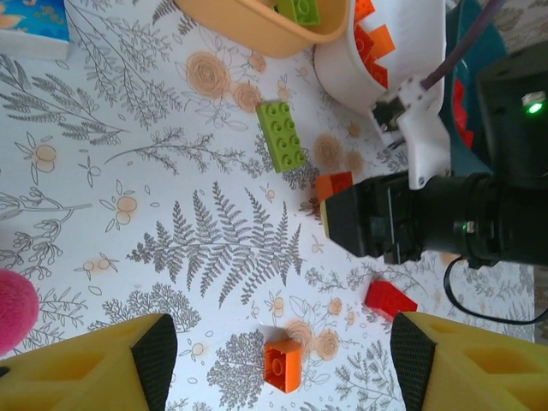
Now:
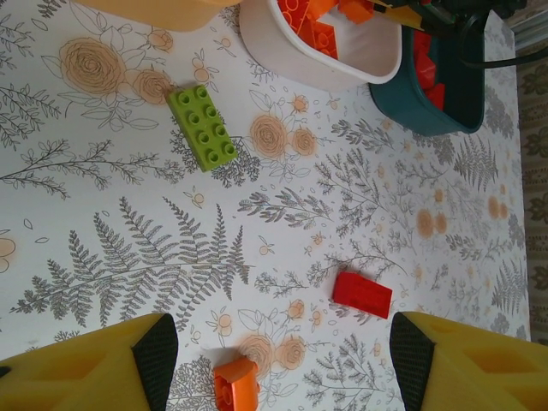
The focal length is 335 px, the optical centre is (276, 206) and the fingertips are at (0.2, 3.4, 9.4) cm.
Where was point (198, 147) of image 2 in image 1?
[277, 151]
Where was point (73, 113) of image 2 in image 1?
[189, 108]
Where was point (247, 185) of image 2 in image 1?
[308, 190]
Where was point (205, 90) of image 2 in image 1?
[287, 106]
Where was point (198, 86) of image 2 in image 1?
[282, 103]
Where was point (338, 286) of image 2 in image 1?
[371, 293]
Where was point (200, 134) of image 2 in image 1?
[280, 141]
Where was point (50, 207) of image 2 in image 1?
[164, 179]
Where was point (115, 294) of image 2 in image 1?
[200, 260]
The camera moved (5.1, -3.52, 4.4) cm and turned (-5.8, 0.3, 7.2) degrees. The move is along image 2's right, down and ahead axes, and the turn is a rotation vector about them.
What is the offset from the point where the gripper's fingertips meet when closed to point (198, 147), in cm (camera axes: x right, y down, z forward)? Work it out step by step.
In image 1: (277, 151)
Lens distortion: small
Corrected for the turn = (277, 151) rotated by (5.8, -0.3, -7.2) degrees = (266, 116)
Disparity in x = 266 - 198 = 68 px
Pixels from centre = 266 - 276 = -10 px
Depth = (focal length · move right - pixels from centre · move ahead) / disparity = (335 · 5.1 - (-10) · 4.4) / 68 = (1708.5 - (-44)) / 68 = 1752.5 / 68 = 25.8 cm
Right of the camera = (x - centre x) · depth / focal length = (198 - 276) · 25.8 / 335 = -6.0 cm
Down from the camera = (y - centre y) · depth / focal length = (147 - 206) · 25.8 / 335 = -4.5 cm
From the fingertips = (right, down, depth) - fingertips = (-6.0, -4.5, 25.8) - (0.2, 3.4, 9.4) = (-6.2, -7.9, 16.4) cm
Is that point where the fingertips would close? no
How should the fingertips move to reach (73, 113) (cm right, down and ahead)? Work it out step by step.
In image 1: (189, 108)
Lens distortion: small
Corrected for the turn = (189, 108) rotated by (5.8, -0.3, -7.2) degrees = (170, 82)
Disparity in x = 170 - 73 = 97 px
Pixels from centre = 170 - 276 = -106 px
Depth = (focal length · move right - pixels from centre · move ahead) / disparity = (335 · 5.1 - (-106) · 4.4) / 97 = (1708.5 - (-466.4)) / 97 = 2174.9 / 97 = 22.4 cm
Right of the camera ≈ -13.8 cm
Down from the camera ≈ -6.3 cm
From the fingertips = (right, down, depth) - fingertips = (-13.8, -6.3, 22.4) - (0.2, 3.4, 9.4) = (-14.0, -9.7, 13.0) cm
Is that point where the fingertips would close? no
